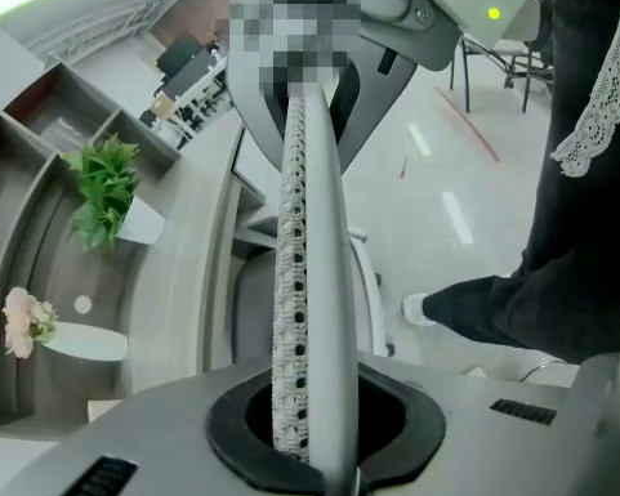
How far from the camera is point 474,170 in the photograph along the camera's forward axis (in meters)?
0.79

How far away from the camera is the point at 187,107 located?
239.9 cm

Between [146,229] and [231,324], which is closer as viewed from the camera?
[146,229]

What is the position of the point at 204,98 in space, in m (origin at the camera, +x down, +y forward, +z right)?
(-2.633, 2.711, -1.854)

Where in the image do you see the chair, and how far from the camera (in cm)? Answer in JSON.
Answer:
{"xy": [255, 308], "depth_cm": 68.6}

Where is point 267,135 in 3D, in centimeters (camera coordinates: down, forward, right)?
(-6.8, 10.8, -2.6)

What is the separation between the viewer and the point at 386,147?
1078 mm

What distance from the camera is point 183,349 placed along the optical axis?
0.24 metres

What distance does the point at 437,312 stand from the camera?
57.4 cm

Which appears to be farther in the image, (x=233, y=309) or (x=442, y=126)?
(x=442, y=126)

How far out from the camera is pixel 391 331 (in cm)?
72.6

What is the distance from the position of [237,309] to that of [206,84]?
265.4 centimetres

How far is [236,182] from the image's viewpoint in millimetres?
452

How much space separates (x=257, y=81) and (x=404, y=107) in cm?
156.6

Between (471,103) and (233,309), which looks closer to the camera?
(233,309)

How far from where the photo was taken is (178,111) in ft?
6.61

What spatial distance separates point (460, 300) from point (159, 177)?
1.10 meters

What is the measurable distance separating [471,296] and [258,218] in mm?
645
